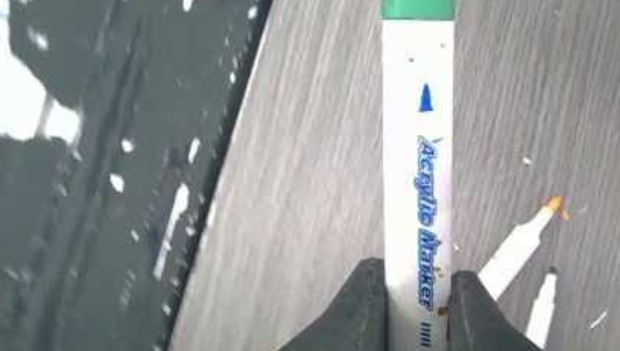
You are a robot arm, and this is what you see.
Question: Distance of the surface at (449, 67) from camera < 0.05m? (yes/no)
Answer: no

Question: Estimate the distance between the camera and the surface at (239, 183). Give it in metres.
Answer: about 0.297m

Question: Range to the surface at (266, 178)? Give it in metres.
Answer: about 0.296m

